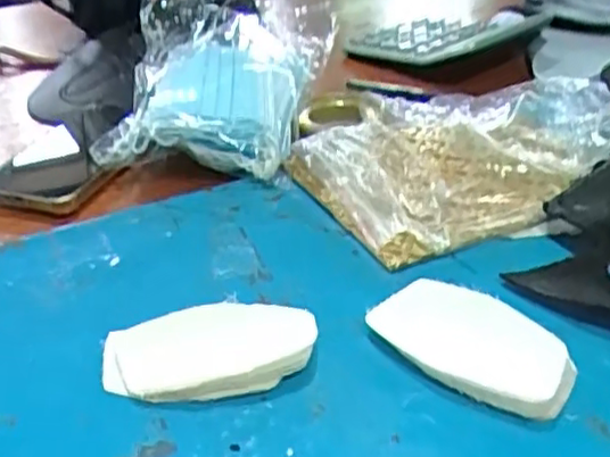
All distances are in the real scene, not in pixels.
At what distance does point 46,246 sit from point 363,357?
0.735 ft

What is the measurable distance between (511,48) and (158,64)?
1.137 feet

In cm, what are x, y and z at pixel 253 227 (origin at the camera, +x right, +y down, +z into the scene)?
(-3.4, 0.0, 49.3)

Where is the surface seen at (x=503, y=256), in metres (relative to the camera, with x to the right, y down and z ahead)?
(0.116, 0.016, 0.440)

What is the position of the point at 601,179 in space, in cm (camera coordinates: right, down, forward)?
(18.5, -3.1, 46.8)

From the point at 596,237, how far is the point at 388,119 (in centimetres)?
21.8

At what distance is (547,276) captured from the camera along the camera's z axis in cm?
41.2

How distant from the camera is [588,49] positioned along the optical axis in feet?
2.574

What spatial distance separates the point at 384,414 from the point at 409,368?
0.032m

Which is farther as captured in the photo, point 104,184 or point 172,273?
point 104,184

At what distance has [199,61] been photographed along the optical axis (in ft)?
1.989

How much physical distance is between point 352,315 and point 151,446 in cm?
12.5

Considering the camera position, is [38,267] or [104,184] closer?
[38,267]

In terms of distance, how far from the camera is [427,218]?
0.471 m

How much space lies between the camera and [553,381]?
34.0 cm

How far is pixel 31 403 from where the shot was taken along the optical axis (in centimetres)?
34.8

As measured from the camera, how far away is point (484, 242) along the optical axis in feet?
1.501

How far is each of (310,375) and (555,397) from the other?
11.2 centimetres

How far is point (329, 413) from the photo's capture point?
0.337m

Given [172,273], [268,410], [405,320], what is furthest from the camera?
[172,273]

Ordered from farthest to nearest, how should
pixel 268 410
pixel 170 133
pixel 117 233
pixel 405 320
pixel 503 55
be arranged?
pixel 503 55 > pixel 170 133 > pixel 117 233 > pixel 405 320 > pixel 268 410

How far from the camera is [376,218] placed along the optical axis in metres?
0.468

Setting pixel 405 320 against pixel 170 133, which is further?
pixel 170 133
